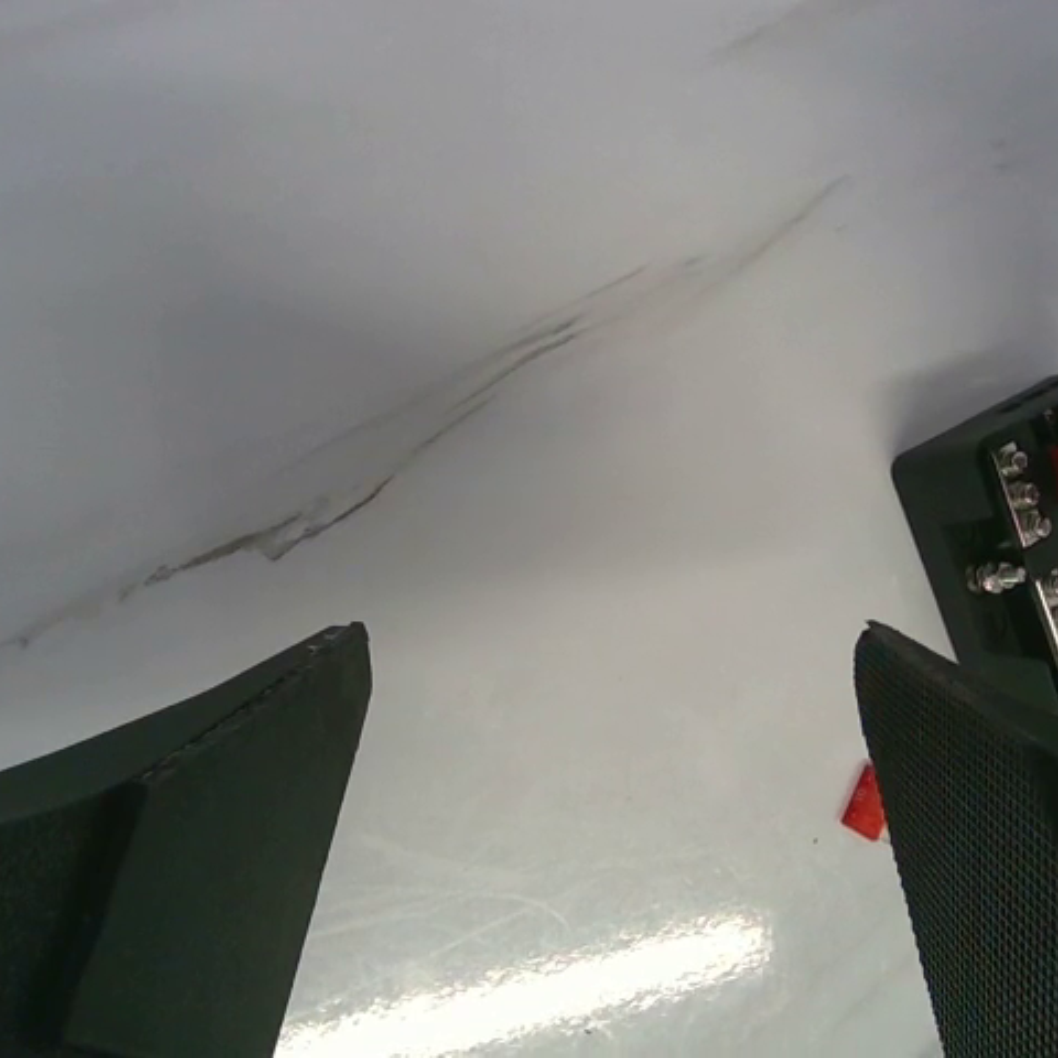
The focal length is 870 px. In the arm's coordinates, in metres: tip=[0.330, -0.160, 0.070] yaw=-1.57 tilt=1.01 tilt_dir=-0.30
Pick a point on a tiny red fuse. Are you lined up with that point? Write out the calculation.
Tiny red fuse: pixel (862, 816)
Where the gripper would land if lowered straight down: (470, 622)
Offset right in the picture ≈ 0.116 m
Offset up in the picture ≈ -0.058 m
Picture right, in the arm's axes = (cos(yaw), sin(yaw)) = (cos(-1.57), sin(-1.57)) = (0.001, -1.000)
Picture up, in the arm's axes = (-sin(yaw), cos(yaw)) = (1.000, 0.001)
Move = offset right × picture right + offset up × picture up = 0.116 × (0.001, -1.000) + (-0.058) × (1.000, 0.001) = (-0.058, -0.116) m
New position = tip + move = (0.330, -0.160) + (-0.058, -0.116) = (0.272, -0.276) m
Distance to move = √((-0.058)² + (-0.116)²) = 0.130 m
Lined up (within 0.02 m)? 0.130 ≥ 0.02, so no
